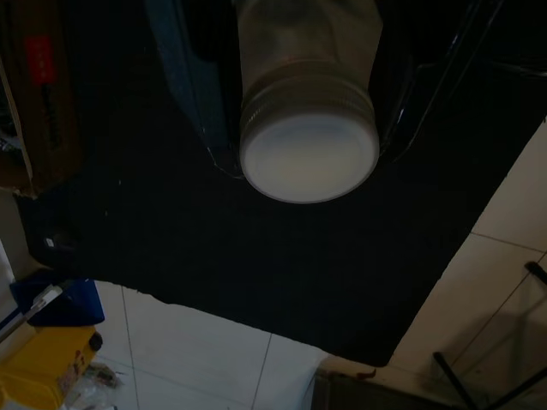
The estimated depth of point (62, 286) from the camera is 1.24 m.
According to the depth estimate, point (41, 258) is 1.27 m from the camera.
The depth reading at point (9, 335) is 1.29 m.
